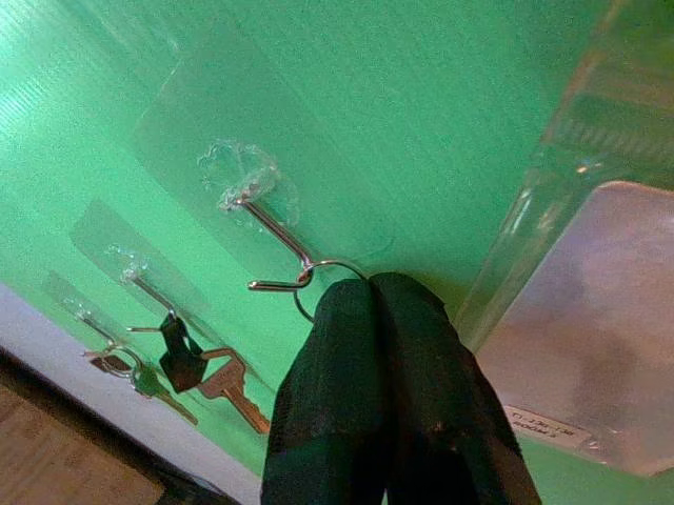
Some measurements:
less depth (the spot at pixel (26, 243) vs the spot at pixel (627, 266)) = the spot at pixel (627, 266)
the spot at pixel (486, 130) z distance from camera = 7.3 cm
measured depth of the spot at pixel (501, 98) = 6.8 cm
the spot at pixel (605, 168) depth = 6.6 cm
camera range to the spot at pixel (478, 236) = 8.6 cm
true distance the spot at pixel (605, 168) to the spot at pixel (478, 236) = 2.6 cm
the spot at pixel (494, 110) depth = 7.0 cm
